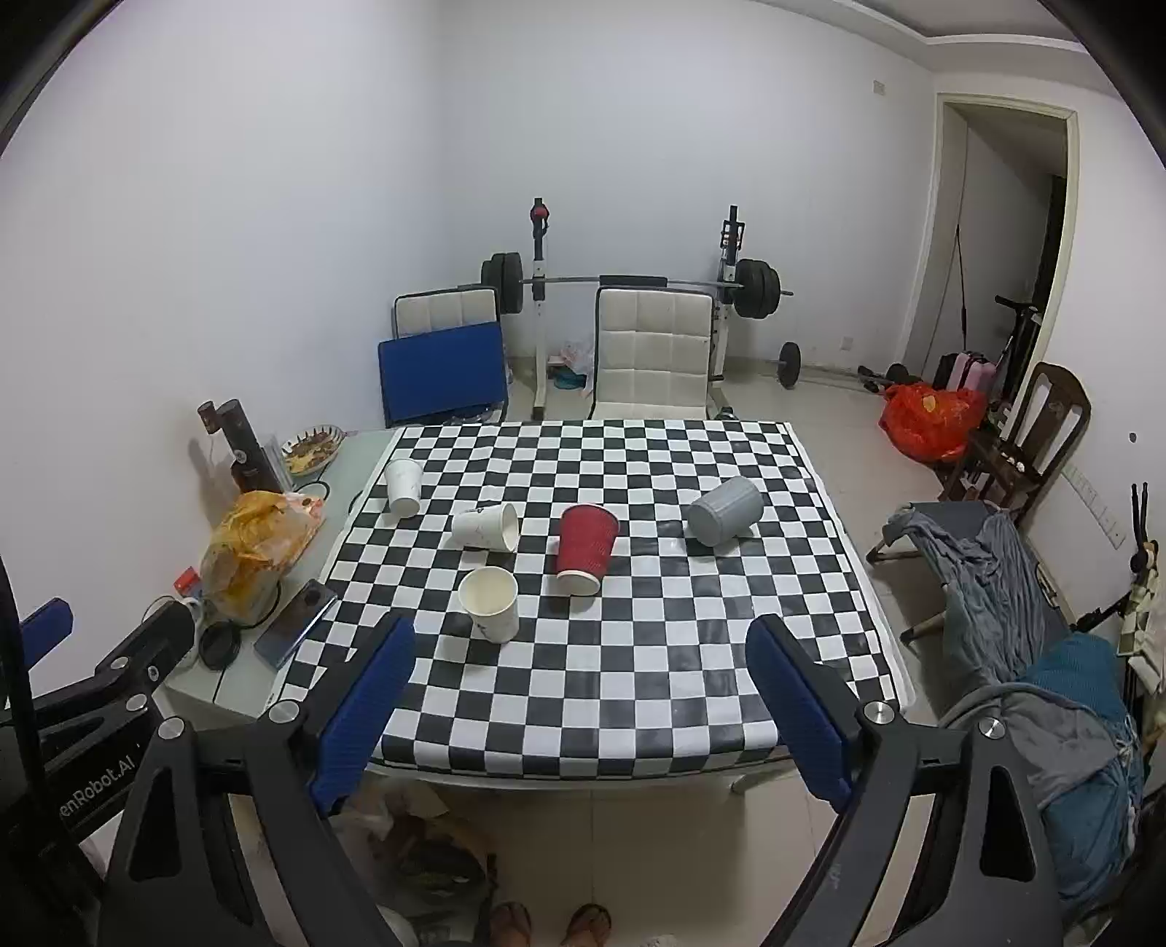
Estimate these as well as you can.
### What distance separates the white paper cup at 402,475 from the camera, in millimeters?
751

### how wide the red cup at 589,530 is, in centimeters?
7.3

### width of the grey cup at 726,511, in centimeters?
8.0

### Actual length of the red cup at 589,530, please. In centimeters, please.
12.9

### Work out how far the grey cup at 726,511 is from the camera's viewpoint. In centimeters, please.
65.9

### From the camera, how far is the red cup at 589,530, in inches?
24.8

